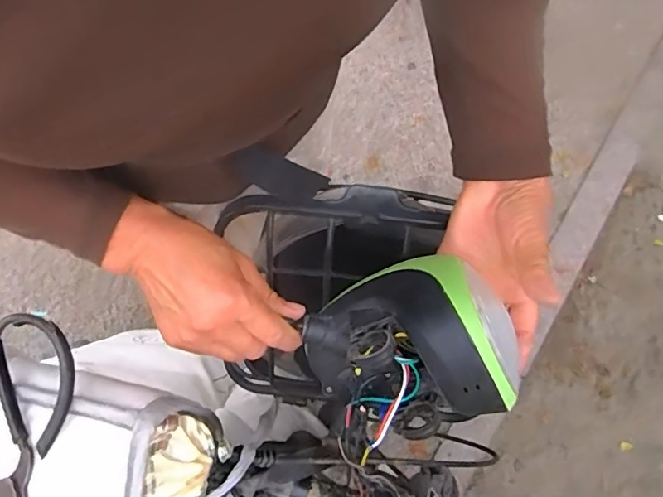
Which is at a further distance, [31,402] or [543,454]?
[543,454]

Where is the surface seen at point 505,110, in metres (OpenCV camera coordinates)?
(0.122, -0.097, 0.363)

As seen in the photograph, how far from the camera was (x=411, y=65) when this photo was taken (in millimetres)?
1463

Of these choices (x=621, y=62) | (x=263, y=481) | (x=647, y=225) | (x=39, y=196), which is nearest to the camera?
(x=39, y=196)

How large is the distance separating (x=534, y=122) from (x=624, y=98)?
1495 mm

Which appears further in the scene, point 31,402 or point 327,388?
point 327,388

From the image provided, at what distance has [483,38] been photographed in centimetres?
35.2

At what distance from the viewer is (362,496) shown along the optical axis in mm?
397

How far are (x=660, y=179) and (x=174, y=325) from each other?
151.1 centimetres

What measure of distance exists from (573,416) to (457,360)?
1165 mm

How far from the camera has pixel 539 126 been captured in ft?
1.227

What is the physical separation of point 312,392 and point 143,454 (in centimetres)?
29.1

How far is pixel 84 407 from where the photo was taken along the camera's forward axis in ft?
1.101

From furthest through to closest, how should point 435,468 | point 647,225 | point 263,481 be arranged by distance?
point 647,225 > point 435,468 > point 263,481

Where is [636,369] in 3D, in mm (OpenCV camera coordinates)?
(758, 302, 1287)

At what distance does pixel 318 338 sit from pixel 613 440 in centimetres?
116.4

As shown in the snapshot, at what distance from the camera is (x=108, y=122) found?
0.224 metres

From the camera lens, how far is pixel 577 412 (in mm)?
1297

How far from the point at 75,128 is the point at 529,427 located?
1.271 metres

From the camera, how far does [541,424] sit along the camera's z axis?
4.112 ft

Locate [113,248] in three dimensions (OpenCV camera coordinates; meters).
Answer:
(-0.150, 0.000, 0.355)

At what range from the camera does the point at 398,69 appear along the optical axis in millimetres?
1470

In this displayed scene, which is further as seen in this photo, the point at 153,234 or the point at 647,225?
the point at 647,225
